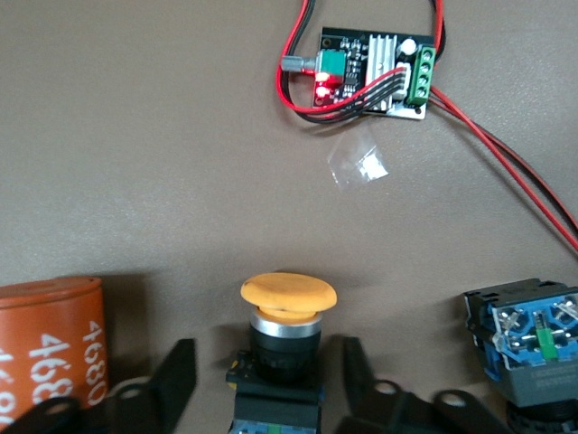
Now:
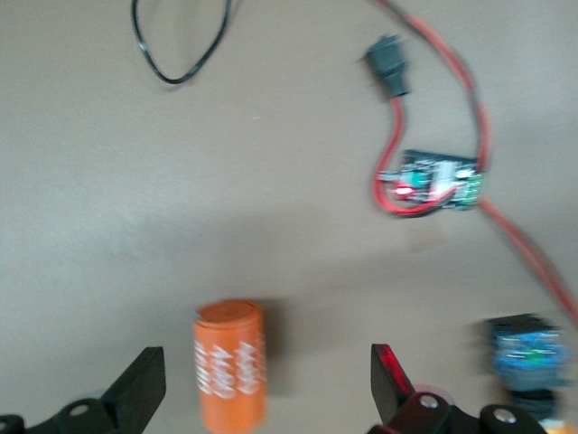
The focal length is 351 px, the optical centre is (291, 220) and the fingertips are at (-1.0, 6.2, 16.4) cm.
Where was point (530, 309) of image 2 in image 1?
[536, 271]
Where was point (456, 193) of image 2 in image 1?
[401, 82]
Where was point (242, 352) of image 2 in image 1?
[39, 350]
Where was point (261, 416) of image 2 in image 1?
out of view
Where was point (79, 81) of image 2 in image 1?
out of view
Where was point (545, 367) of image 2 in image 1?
[565, 360]
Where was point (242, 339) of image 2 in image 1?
[46, 326]
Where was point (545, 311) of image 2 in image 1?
[558, 272]
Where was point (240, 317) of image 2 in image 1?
[54, 292]
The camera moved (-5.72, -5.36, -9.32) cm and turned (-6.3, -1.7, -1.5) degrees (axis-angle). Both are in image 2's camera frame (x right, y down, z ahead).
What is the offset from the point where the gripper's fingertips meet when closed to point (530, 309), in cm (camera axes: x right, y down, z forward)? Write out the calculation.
Match in image 1: (536, 271)
Lens distortion: small
Without the rotation = (536, 271) rotated by (6.3, 1.7, 1.5) degrees = (548, 239)
Disparity in y = 239 − 309 = -70 px
Pixels from centre = 239 − 220 = 19 px
Depth = (focal length × move down − pixels from centre × move ahead) ÷ disparity = (351 × (-5.36) − 19 × (-9.32)) ÷ (-70) = (-1881.36 − (-177.08)) ÷ (-70) = -1704.28 ÷ (-70) = 24.3 cm
Right of the camera ≈ 16.7 cm
Down from the camera ≈ 6.2 cm
Offset = (right, down, depth) − fingertips = (16.7, 6.2, 24.3) − (-1.0, 6.2, 16.4) = (17.7, 0.0, 7.9) cm
Would the fingertips close on that exact spot? no
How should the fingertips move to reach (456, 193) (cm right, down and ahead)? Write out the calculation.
Match in image 1: (401, 82)
Lens distortion: small
Without the rotation = (401, 82) rotated by (6.3, 1.7, 1.5) degrees = (423, 37)
Disparity in y = 37 − 193 = -156 px
Pixels from centre = 37 − 220 = -183 px
Depth = (focal length × move down − pixels from centre × move ahead) ÷ disparity = (351 × (-5.36) − (-183) × (-9.32)) ÷ (-156) = (-1881.36 − 1705.56) ÷ (-156) = -3586.92 ÷ (-156) = 23.0 cm
Right of the camera = (x − centre x) × depth ÷ focal length = (456 − 291) × 23.0 ÷ 351 = 10.8 cm
Down from the camera = (y − centre y) × depth ÷ focal length = (193 − 220) × 23.0 ÷ 351 = -1.8 cm
Offset = (right, down, depth) − fingertips = (10.8, -1.8, 23.0) − (-1.0, 6.2, 16.4) = (11.8, -8.0, 6.6) cm
Would the fingertips close on that exact spot? no
